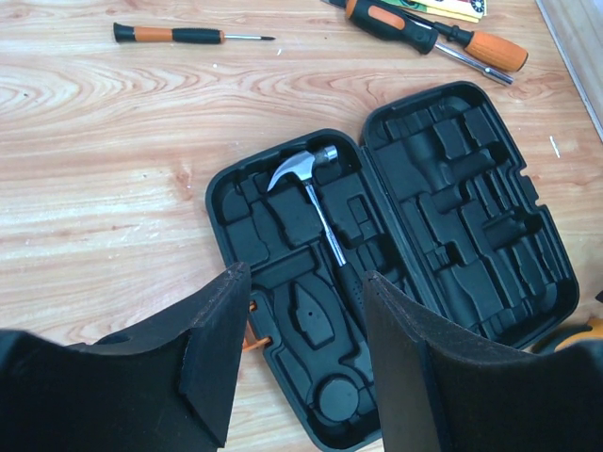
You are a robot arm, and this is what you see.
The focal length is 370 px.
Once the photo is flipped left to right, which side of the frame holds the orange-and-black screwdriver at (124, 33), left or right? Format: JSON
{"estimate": "right"}
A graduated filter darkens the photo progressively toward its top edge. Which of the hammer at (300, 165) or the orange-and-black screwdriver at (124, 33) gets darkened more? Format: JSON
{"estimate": "the orange-and-black screwdriver"}
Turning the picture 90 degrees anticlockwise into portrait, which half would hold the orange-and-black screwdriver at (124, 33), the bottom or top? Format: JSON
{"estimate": "bottom"}
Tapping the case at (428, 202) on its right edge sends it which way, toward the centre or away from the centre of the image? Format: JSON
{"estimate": "toward the centre"}
